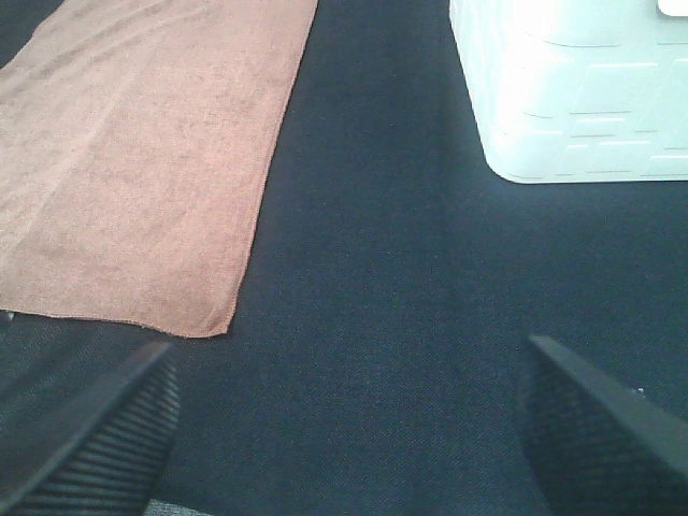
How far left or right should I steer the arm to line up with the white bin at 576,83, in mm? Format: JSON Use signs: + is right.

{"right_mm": 174}

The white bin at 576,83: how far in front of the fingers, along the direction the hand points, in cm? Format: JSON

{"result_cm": 30.0}

